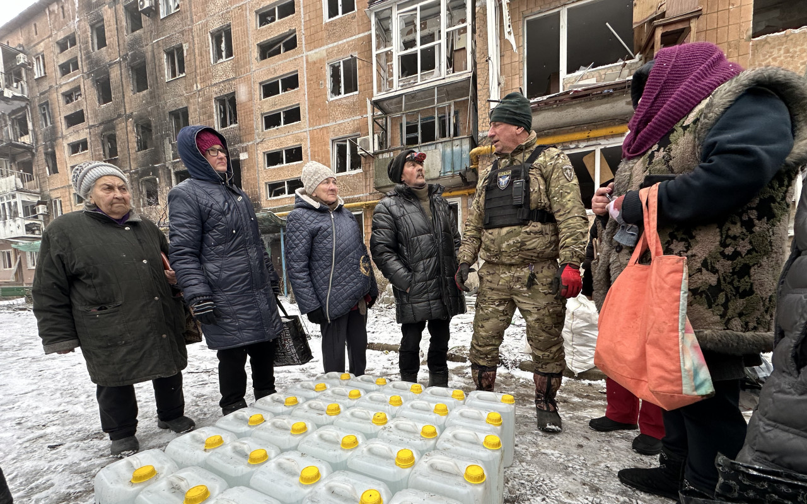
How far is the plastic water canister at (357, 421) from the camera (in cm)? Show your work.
Edges: (333, 423), (387, 418)
Physical span ≈ 27.0 cm
Apparent span = √((387 − 333)² + (423 − 418)²) = 54 px
Focal length ≈ 310 px
Depth = focal length × physical span / apparent span = 310 × 27.0 / 54 = 155.0 cm
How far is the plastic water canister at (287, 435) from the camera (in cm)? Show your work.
Edges: (252, 431), (312, 431)
Physical span ≈ 28.3 cm
Apparent span = 312 − 252 = 60 px
Depth = focal length × physical span / apparent span = 310 × 28.3 / 60 = 146.2 cm
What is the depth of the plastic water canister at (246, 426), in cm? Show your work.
Edges: (215, 426), (274, 415)
Physical span ≈ 30.5 cm
Apparent span = √((274 − 215)² + (426 − 415)²) = 60 px
Depth = focal length × physical span / apparent span = 310 × 30.5 / 60 = 157.6 cm
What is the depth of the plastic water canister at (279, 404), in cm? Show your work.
Edges: (255, 401), (304, 401)
Physical span ≈ 27.8 cm
Apparent span = 304 − 255 = 49 px
Depth = focal length × physical span / apparent span = 310 × 27.8 / 49 = 175.9 cm
